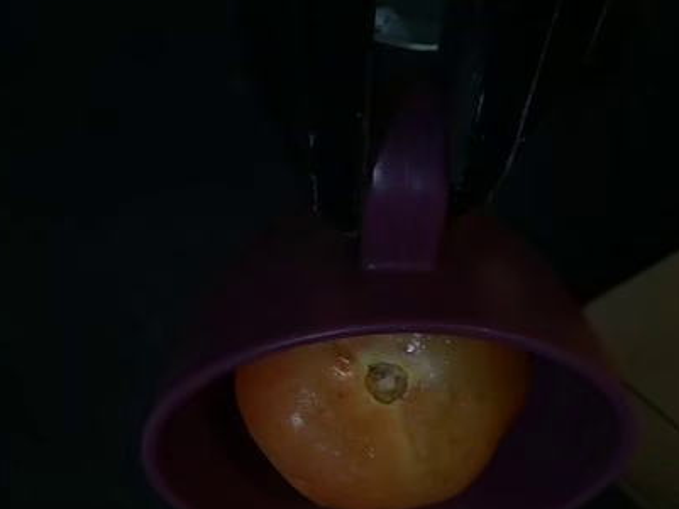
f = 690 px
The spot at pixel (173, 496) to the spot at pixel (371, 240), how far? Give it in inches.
2.5 in.
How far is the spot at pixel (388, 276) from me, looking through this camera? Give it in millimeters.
90 mm.
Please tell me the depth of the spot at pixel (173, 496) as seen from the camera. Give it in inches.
4.6 in.
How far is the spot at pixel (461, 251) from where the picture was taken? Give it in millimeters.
96 mm.
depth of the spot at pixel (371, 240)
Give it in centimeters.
8.7 cm.
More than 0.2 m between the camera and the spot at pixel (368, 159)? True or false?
False.
